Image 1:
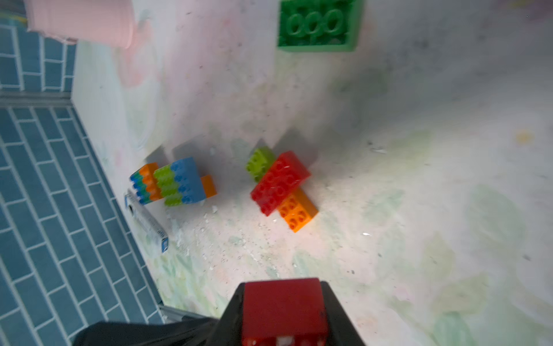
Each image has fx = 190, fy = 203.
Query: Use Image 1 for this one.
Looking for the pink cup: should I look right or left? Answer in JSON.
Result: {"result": "left"}
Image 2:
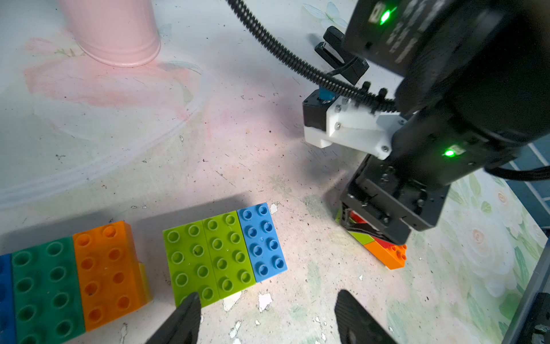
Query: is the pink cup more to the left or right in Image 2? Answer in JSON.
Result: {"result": "left"}
